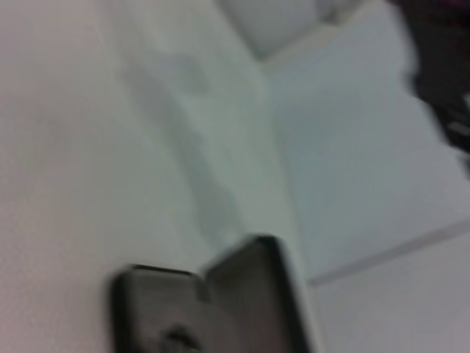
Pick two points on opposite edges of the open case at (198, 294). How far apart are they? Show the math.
Actual size ≈ 8.6 cm
Opposite edges: (110, 294), (297, 294)
Size in pixels = 297 - 110 = 187 px
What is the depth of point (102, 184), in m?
0.227
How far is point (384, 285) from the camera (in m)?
0.427
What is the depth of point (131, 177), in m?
0.251
